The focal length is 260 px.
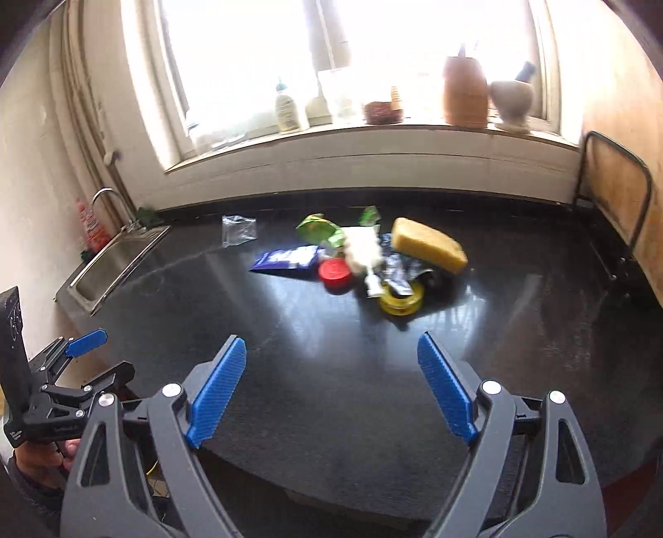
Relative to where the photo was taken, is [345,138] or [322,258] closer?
[322,258]

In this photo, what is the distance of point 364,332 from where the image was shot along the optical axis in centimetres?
30.3

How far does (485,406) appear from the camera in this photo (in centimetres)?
6.4

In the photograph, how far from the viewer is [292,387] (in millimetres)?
263

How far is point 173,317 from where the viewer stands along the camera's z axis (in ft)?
1.271

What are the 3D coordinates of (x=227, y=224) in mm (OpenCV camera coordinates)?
(-218, -99, 496)

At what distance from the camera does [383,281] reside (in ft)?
1.046

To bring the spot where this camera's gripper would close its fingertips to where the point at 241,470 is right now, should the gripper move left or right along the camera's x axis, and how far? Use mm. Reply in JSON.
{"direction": "left", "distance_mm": 93}

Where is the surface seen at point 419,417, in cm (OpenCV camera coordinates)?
(8.6, 14.1, 20.9)

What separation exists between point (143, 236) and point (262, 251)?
0.601m

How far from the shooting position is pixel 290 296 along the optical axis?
37.5 cm

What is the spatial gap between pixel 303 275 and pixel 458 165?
36.1 cm

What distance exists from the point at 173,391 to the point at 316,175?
538 mm

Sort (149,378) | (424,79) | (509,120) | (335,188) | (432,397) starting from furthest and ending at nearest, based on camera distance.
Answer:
(335,188) > (424,79) > (509,120) > (149,378) > (432,397)

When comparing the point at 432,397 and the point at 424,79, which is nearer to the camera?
the point at 432,397

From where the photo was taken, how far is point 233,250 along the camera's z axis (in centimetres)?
51.2

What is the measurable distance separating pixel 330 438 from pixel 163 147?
90.3cm

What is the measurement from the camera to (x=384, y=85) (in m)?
0.396

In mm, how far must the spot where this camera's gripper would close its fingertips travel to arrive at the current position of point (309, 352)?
179

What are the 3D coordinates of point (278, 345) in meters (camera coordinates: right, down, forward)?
(-0.067, 0.092, 0.310)

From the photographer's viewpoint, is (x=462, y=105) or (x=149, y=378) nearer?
(x=149, y=378)

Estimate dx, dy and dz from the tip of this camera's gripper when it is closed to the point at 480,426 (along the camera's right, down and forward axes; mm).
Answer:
(44, 10, -72)

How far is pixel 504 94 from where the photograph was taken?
0.966 ft

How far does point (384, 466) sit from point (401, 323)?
171mm

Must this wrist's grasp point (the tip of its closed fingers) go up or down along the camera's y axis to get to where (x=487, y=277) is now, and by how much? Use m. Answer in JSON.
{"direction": "up", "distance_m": 0.029}

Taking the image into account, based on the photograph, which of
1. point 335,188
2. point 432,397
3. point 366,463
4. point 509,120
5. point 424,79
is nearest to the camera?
point 366,463
